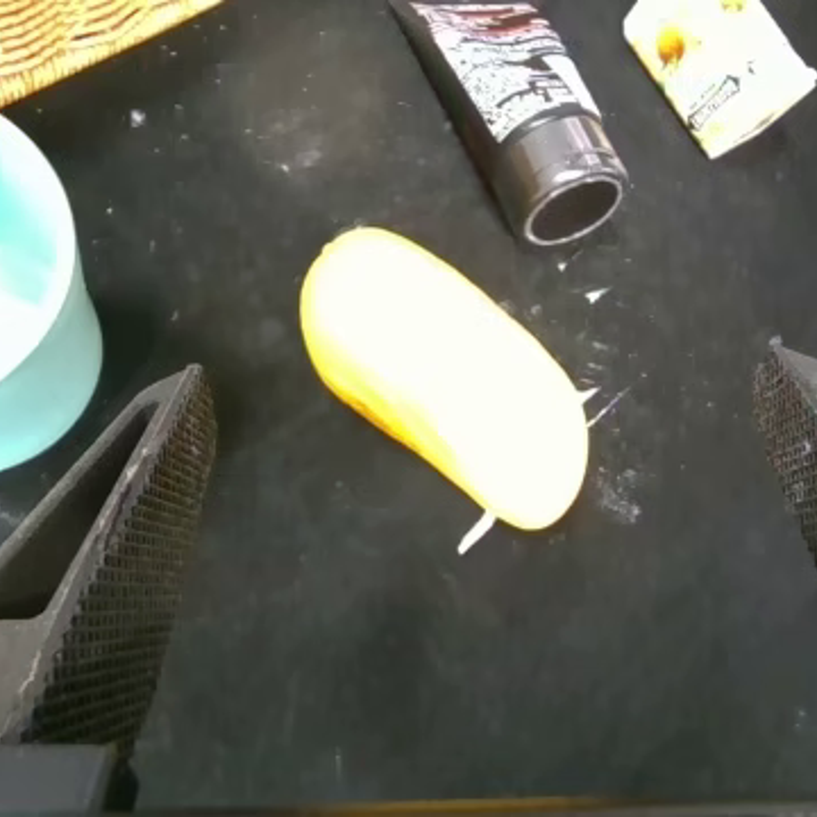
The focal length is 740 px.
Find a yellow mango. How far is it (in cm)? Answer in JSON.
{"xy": [425, 355], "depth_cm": 23.4}
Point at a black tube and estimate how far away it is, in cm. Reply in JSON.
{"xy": [495, 60], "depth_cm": 29.4}
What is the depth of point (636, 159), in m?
0.34
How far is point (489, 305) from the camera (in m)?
0.25
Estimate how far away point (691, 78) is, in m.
0.34
